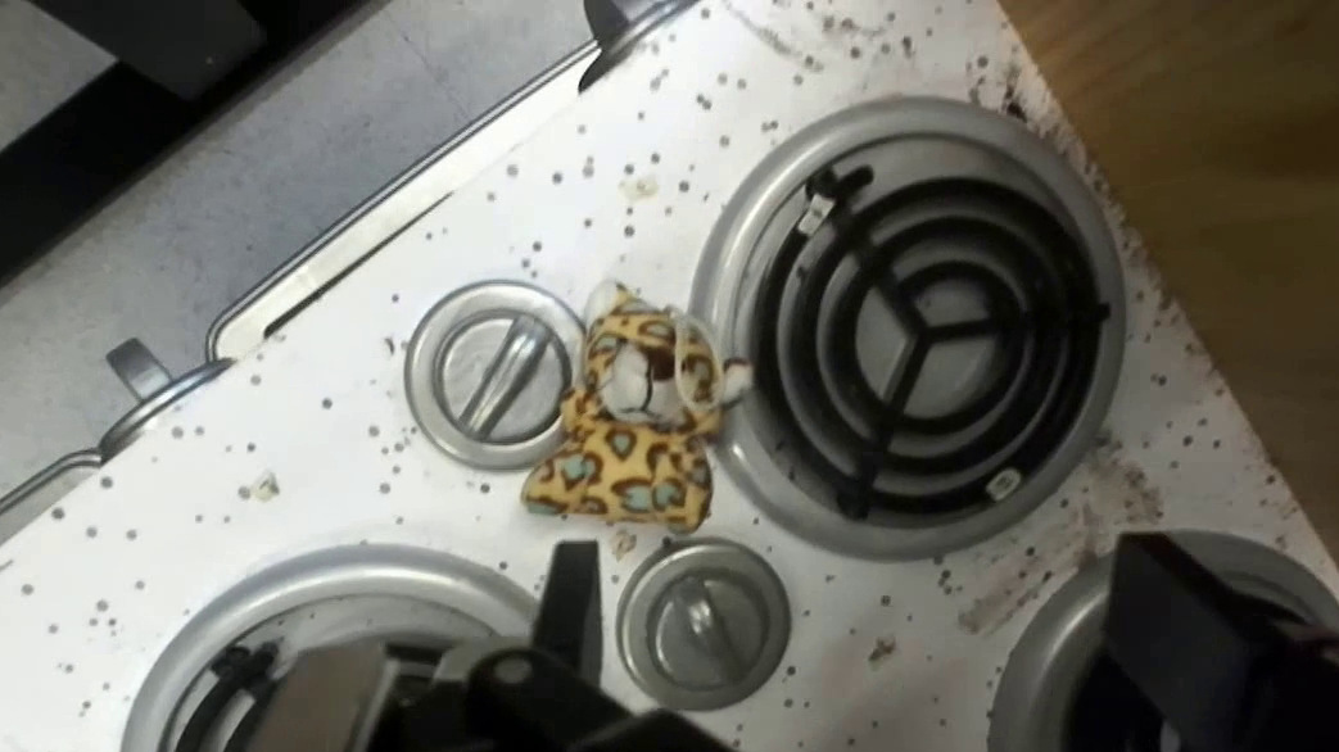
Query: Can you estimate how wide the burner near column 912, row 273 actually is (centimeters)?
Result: Approx. 11.1 centimeters
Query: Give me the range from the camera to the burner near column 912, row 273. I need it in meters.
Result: Approx. 0.270 meters
